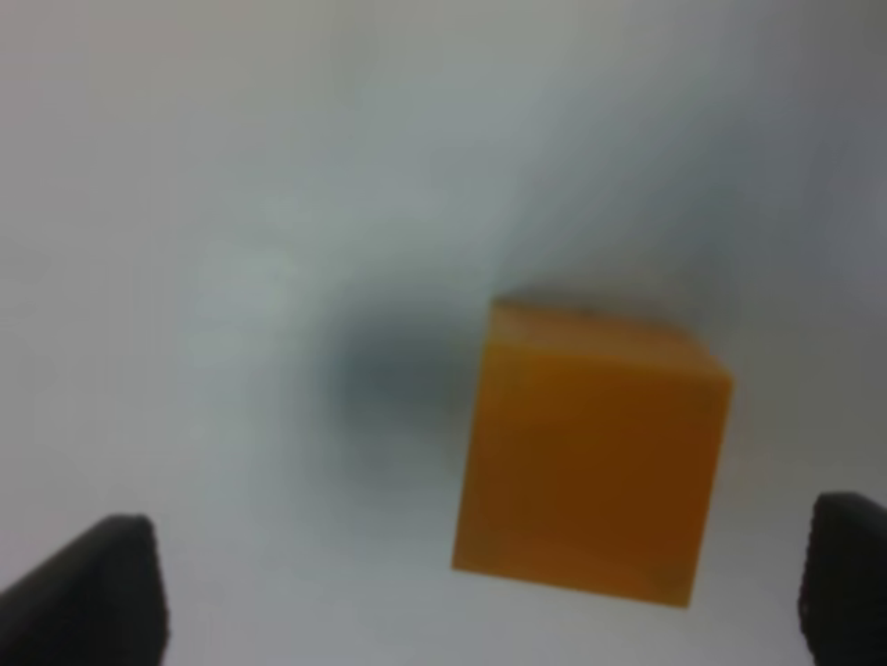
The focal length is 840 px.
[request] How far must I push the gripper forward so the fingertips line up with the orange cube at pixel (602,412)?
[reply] 1.5 cm
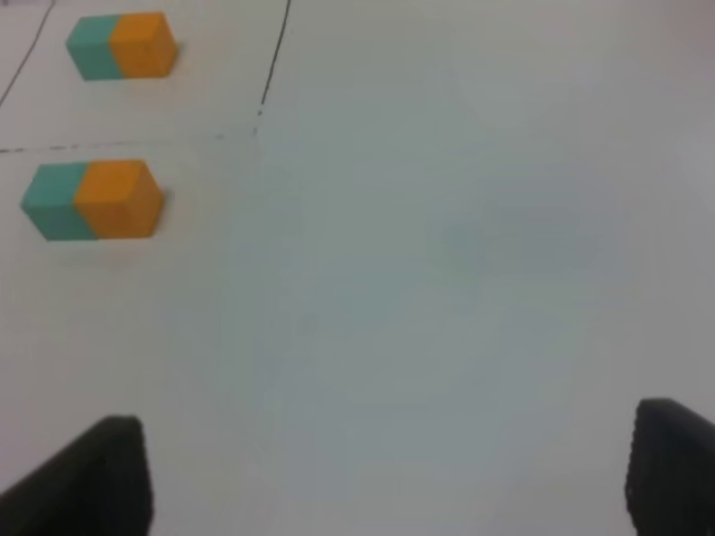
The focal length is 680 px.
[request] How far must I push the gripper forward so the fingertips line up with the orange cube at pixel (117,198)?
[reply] 33.6 cm
